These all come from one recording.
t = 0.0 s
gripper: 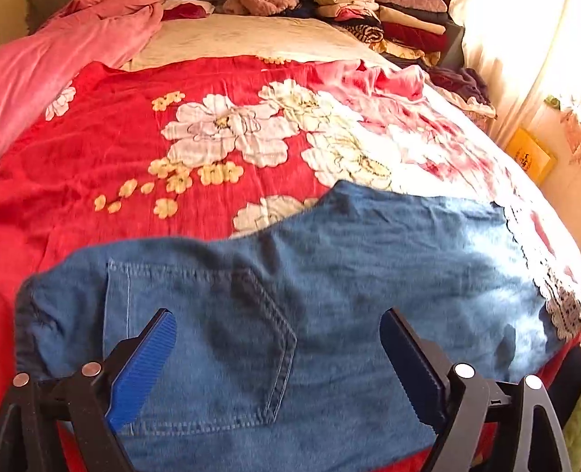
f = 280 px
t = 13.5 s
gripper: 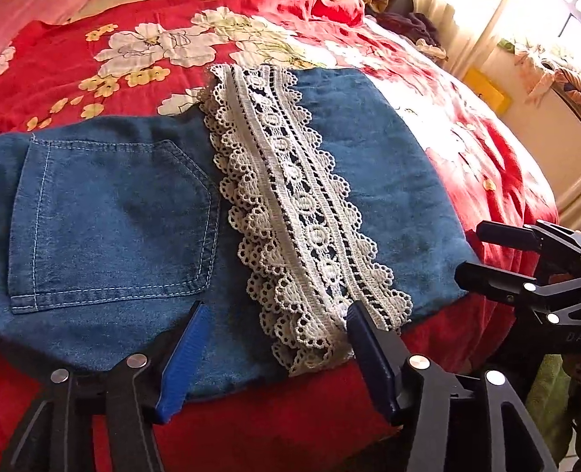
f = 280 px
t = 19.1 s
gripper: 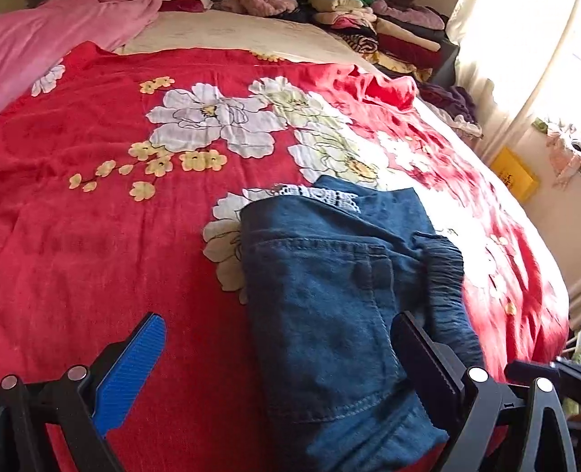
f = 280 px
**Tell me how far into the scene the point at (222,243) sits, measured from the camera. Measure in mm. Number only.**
198

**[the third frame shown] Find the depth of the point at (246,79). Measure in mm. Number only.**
376

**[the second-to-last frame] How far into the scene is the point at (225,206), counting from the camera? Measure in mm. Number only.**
149

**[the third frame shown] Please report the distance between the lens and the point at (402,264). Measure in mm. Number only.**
168

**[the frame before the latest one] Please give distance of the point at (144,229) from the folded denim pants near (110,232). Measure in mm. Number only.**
19

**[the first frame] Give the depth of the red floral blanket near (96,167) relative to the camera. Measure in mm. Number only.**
248

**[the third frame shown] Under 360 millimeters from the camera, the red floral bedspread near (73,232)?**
Yes.

